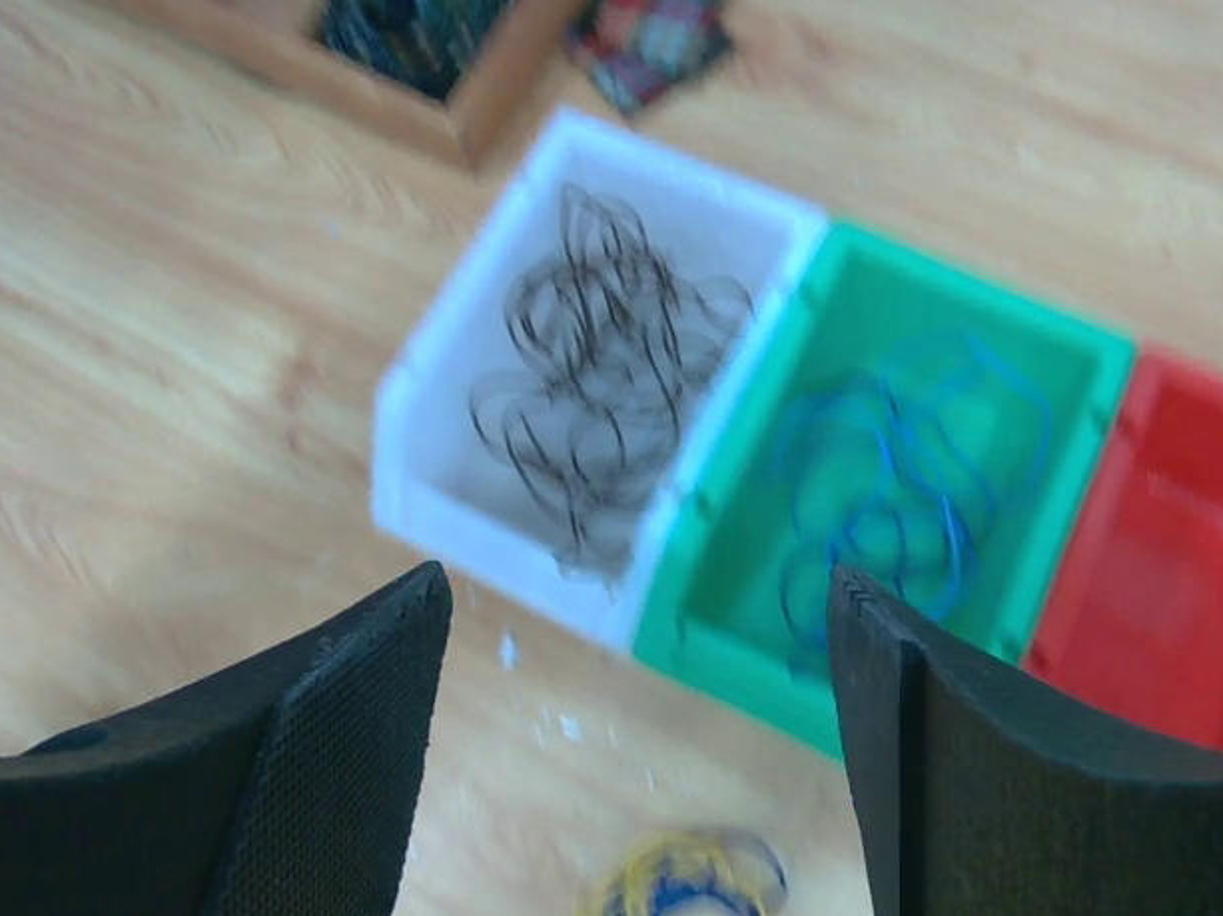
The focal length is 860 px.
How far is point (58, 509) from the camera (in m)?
0.393
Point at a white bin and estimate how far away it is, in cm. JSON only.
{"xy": [737, 230], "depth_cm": 34.6}
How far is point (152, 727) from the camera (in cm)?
7.7
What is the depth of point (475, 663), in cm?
36.4
